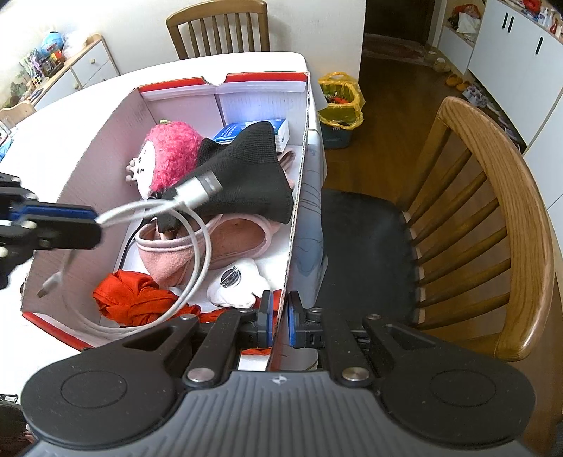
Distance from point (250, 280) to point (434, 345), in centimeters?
17.0 centimeters or so.
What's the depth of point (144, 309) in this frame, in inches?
Somewhere near 7.7 inches.
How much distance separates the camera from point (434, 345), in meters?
Roughly 0.068 meters.
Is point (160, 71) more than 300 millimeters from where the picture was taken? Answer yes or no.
Yes.
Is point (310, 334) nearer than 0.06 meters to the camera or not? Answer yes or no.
No.
